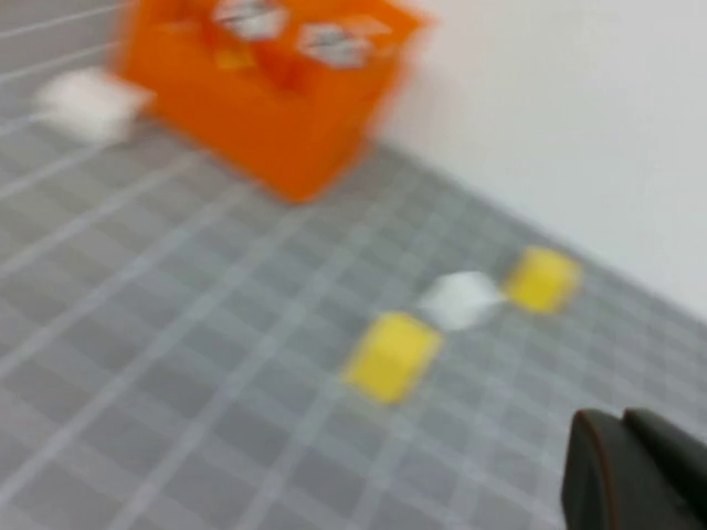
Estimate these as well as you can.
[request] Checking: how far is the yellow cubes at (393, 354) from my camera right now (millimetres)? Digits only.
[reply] 396
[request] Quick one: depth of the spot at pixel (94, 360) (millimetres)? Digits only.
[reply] 355
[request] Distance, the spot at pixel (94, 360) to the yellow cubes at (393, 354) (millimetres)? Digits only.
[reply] 165
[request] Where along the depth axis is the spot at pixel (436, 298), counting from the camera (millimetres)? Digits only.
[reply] 497
